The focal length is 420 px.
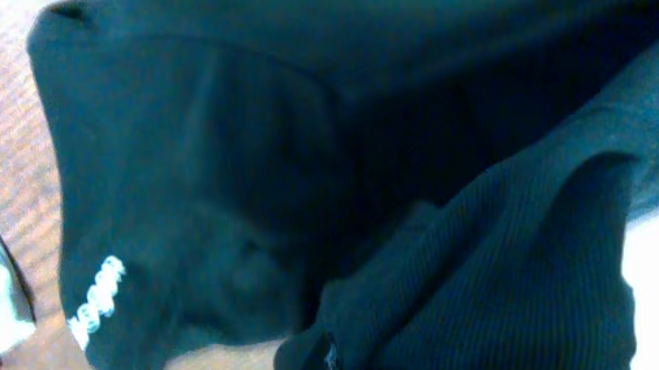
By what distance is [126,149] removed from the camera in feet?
0.655

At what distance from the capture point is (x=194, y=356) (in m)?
0.238

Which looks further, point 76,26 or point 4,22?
point 4,22

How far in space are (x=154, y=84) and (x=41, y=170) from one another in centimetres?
12.4

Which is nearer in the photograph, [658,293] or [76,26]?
[658,293]

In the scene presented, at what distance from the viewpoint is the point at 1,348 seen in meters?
0.265

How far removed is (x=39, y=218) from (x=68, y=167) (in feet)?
0.278

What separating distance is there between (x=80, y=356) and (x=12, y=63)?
184 millimetres

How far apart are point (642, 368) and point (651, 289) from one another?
0.119ft

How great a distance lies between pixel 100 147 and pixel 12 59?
125 millimetres

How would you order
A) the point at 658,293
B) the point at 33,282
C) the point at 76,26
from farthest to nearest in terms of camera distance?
the point at 33,282 > the point at 76,26 > the point at 658,293

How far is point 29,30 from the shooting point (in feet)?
0.879

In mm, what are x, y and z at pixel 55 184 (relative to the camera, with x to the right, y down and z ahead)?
(-165, 0, 263)

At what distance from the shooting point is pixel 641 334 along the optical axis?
0.591 feet

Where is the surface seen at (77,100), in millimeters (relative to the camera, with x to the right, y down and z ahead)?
(-118, -39, 206)

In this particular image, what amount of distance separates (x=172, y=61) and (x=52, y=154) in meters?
0.123

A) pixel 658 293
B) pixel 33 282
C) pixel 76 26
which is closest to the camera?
pixel 658 293

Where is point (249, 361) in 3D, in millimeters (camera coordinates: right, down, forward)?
(-44, 97, 230)

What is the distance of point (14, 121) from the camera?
0.271 metres

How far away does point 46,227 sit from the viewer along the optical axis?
10.43 inches

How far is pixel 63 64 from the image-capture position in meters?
0.208

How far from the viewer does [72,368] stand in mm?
261
